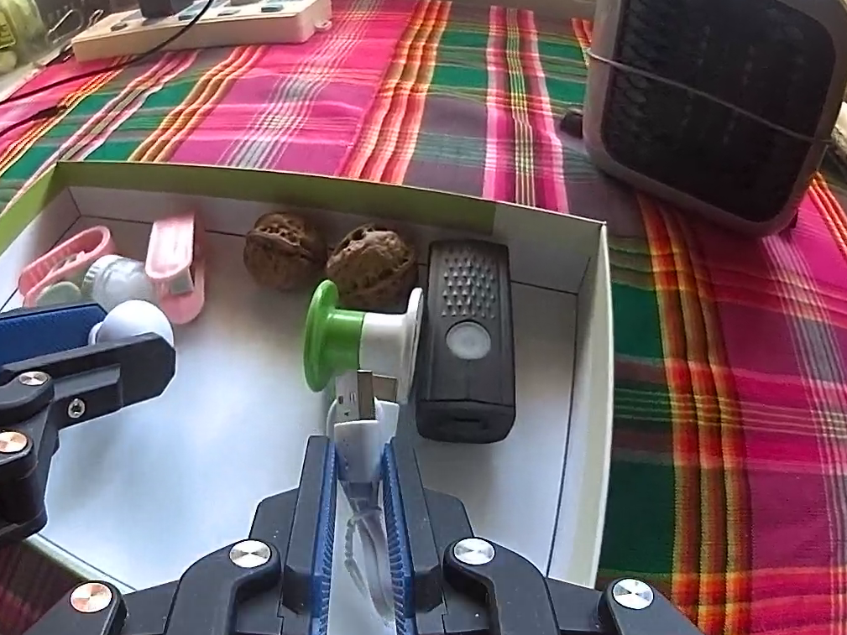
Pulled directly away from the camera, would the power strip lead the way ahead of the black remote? Yes
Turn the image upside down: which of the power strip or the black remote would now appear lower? The power strip
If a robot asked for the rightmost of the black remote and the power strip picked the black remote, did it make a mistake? No
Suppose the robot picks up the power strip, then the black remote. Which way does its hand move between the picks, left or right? Right
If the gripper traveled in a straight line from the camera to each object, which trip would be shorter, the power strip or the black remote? The black remote
